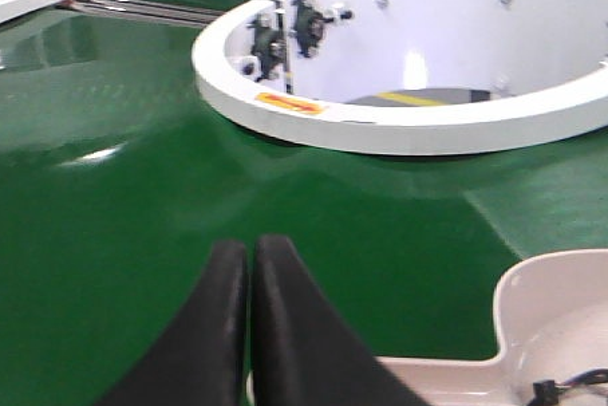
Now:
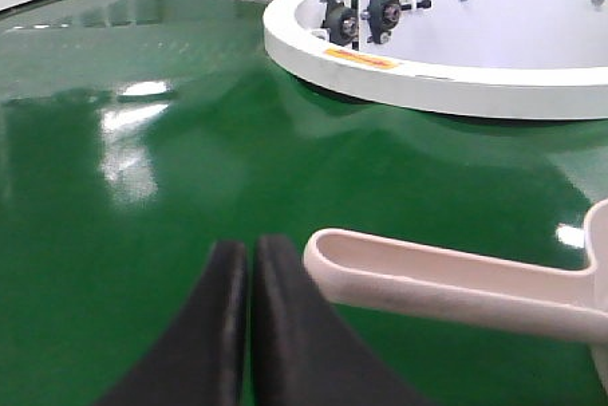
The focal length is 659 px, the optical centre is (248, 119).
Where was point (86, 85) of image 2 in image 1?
[24, 145]
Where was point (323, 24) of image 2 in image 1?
[252, 50]
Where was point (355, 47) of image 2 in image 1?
[285, 68]
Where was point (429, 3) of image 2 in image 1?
[351, 14]
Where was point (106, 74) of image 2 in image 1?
[43, 130]
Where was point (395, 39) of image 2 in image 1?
[323, 52]
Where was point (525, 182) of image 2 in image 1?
[447, 226]
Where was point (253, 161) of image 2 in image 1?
[198, 224]
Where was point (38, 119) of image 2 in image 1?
out of view
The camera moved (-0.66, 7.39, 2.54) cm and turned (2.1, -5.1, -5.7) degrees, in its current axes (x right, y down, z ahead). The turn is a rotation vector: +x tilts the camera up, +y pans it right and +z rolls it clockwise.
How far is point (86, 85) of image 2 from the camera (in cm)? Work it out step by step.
Same point in image 1: (24, 145)
Lens distortion: small
With the camera's turn undone = (24, 145) rotated by (-2.1, 5.1, 5.7) degrees = (85, 149)
Shift in y = 149 - 85 = 64 px
Pixels from centre = 149 - 119 = 30 px
Depth = (focal length * move down - pixels from centre * move ahead) / shift = (659 * 7.39 - 30 * 2.54) / 64 = (4870.01 - 76.2) / 64 = 4793.81 / 64 = 74.9 cm
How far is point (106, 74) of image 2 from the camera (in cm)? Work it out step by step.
Same point in image 1: (43, 130)
Lens distortion: small
With the camera's turn undone = (43, 130) rotated by (-2.1, 5.1, 5.7) degrees = (104, 137)
Shift in y = 137 - 74 = 63 px
Pixels from centre = 137 - 119 = 18 px
Depth = (focal length * move down - pixels from centre * move ahead) / shift = (659 * 7.39 - 18 * 2.54) / 63 = (4870.01 - 45.72) / 63 = 4824.29 / 63 = 76.6 cm
